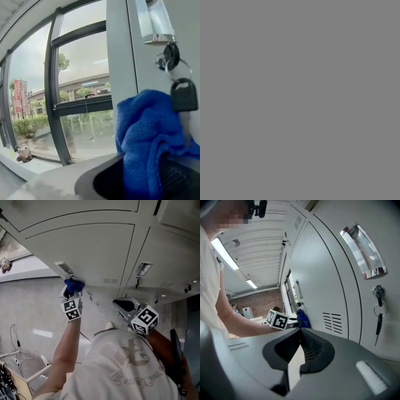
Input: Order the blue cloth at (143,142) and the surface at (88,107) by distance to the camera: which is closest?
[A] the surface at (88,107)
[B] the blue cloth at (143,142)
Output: B
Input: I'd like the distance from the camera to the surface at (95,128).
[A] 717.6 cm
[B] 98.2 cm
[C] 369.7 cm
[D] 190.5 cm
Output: B
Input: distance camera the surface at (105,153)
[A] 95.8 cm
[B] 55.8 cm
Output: A
